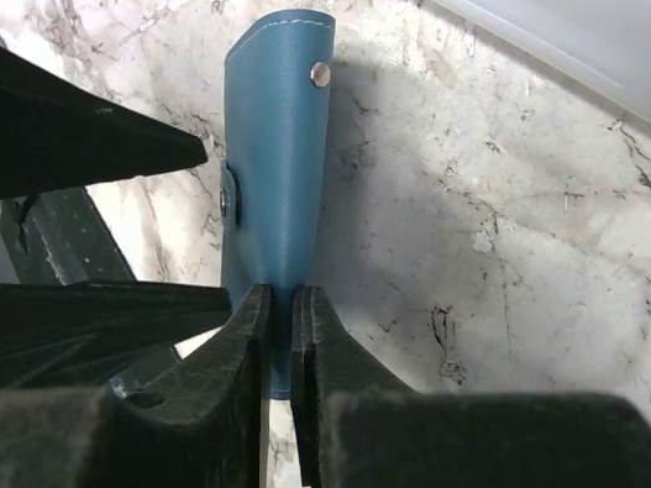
Give me the depth of the point at x=409, y=145.
6.6 in

Estimate how far from the lens the point at x=292, y=189 is.
5.5 in

For my depth test, please say which of the point at x=360, y=68 and the point at x=258, y=64 is the farther object.
the point at x=360, y=68

